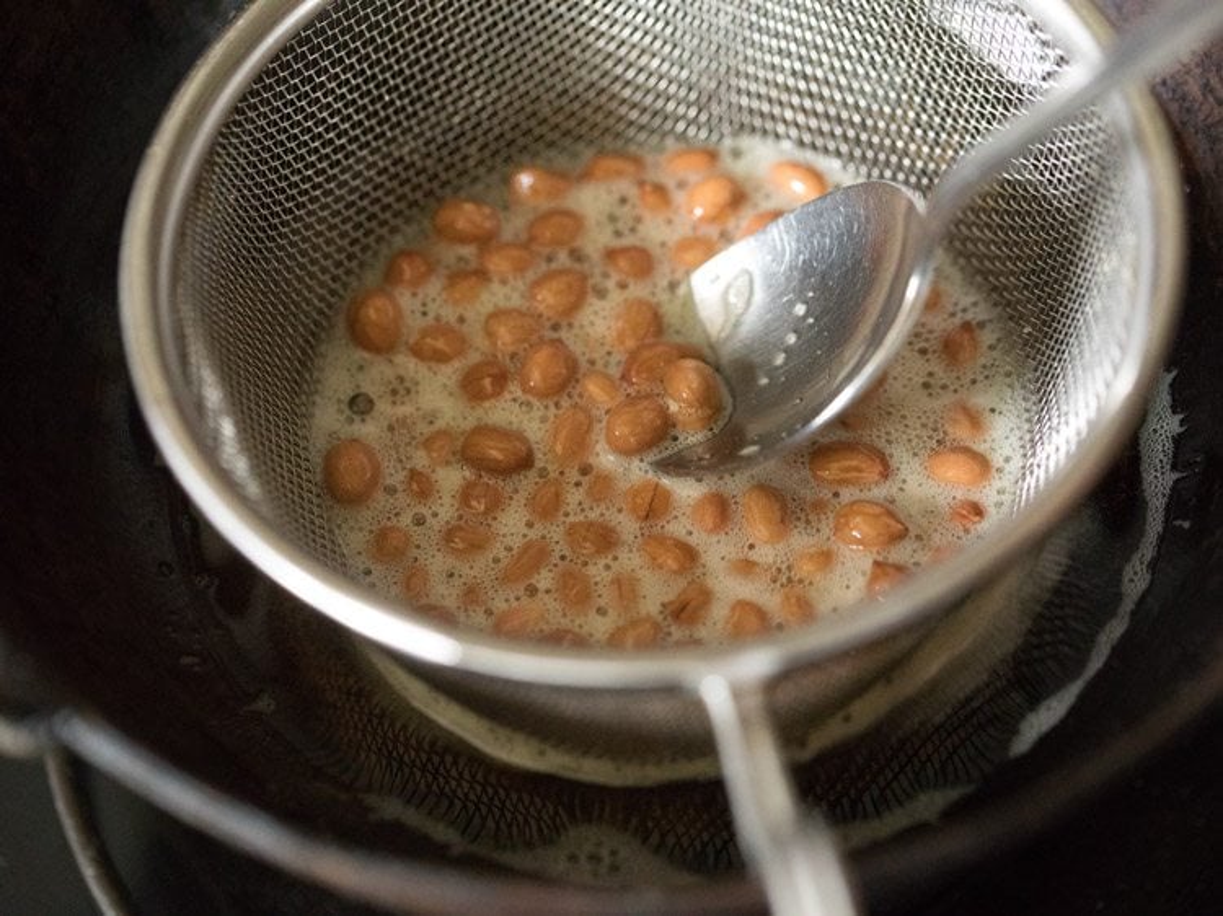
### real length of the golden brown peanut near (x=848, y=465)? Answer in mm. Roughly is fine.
15 mm

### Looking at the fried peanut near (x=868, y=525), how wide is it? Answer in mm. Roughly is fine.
8 mm

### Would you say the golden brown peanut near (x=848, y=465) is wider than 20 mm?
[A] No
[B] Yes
[A] No

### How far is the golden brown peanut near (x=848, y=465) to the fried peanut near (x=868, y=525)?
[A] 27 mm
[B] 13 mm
[B] 13 mm

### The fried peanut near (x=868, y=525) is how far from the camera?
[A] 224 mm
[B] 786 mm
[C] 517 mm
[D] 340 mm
[D] 340 mm

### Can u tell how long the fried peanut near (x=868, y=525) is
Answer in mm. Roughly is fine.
13 mm

